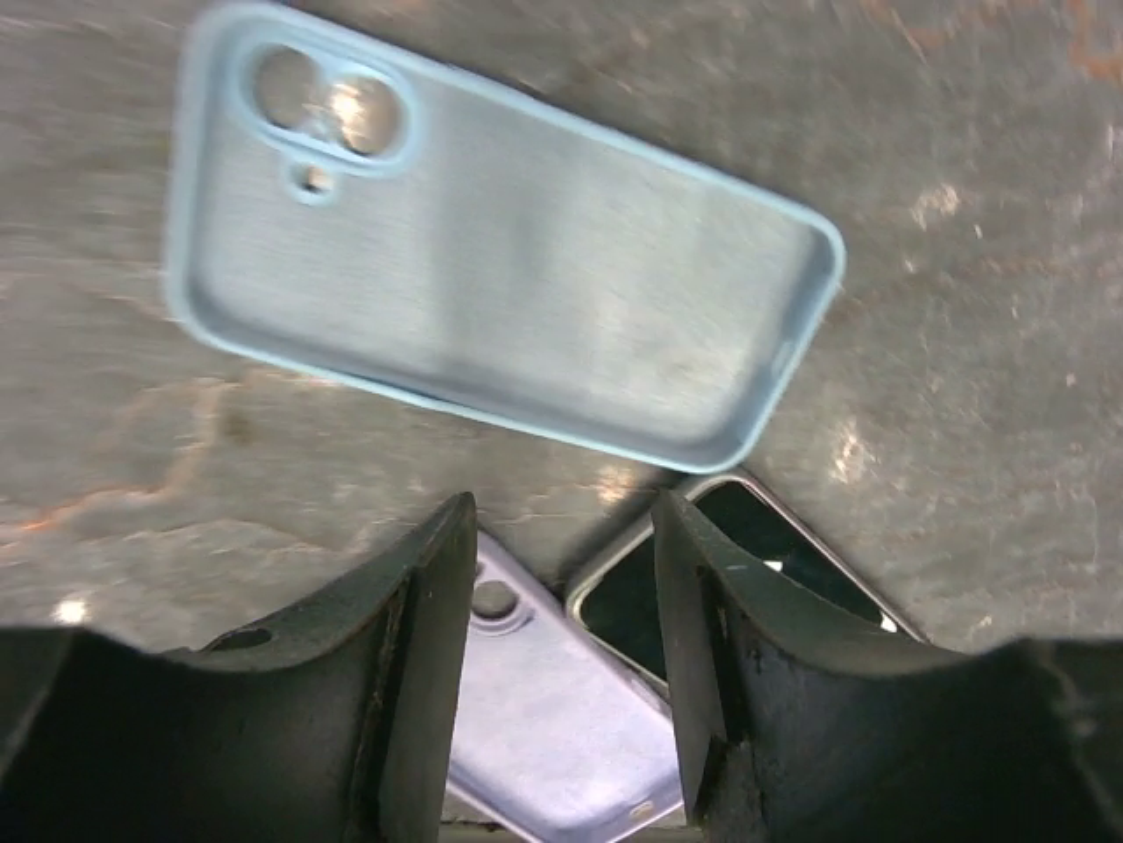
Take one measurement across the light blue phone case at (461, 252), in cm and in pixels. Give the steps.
True size ≈ 16.5 cm
Edge pixels: (173, 148), (793, 373)
Size in pixels = √((793 − 173)² + (373 − 148)²) = 660 px
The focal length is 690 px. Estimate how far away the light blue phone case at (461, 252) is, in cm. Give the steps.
Distance = focal length × true size ÷ size in pixels = 690 × 16.5 ÷ 660 = 17.2 cm
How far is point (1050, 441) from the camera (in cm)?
21.8
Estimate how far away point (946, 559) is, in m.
0.235
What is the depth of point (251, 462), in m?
0.189
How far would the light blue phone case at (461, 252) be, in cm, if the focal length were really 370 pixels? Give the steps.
Distance = focal length × true size ÷ size in pixels = 370 × 16.5 ÷ 660 = 9.2 cm
